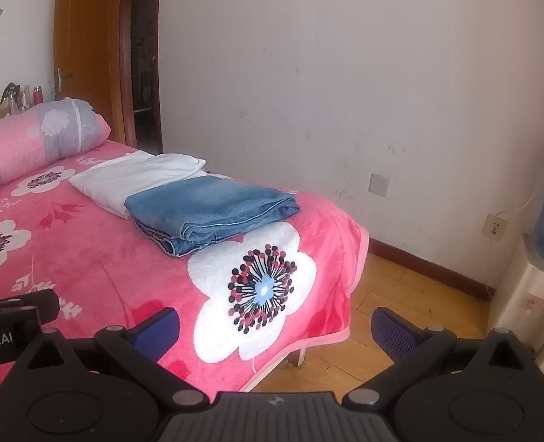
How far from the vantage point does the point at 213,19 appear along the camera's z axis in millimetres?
1434

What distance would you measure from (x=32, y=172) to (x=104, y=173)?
46.8 cm

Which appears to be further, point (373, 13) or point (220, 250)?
point (373, 13)

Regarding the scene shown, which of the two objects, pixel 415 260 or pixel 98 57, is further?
pixel 98 57

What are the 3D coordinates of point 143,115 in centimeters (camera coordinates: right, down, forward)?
(-119.5, -99.5, 246.5)

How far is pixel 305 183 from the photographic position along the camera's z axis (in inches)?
59.00

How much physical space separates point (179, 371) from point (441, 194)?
1130 millimetres

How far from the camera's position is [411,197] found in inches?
46.28

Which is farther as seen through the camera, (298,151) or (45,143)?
(298,151)

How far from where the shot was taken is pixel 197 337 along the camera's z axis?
41.4cm

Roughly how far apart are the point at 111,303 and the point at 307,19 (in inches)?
52.71

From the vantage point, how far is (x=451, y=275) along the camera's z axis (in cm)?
113.8

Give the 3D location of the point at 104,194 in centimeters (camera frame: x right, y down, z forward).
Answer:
(-40.4, -7.0, 63.5)

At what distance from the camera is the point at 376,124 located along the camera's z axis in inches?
45.47

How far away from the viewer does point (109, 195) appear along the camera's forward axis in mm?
625

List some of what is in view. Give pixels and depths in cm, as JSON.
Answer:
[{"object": "folded blue denim garment", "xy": [211, 210], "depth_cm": 52.7}, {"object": "pink floral bed", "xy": [89, 252], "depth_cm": 49.4}, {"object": "wooden floor", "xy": [384, 293], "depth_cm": 116.8}, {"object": "folded white garment", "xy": [134, 178], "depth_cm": 66.6}]

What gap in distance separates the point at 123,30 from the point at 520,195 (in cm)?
280.4

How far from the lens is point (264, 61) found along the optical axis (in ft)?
4.46
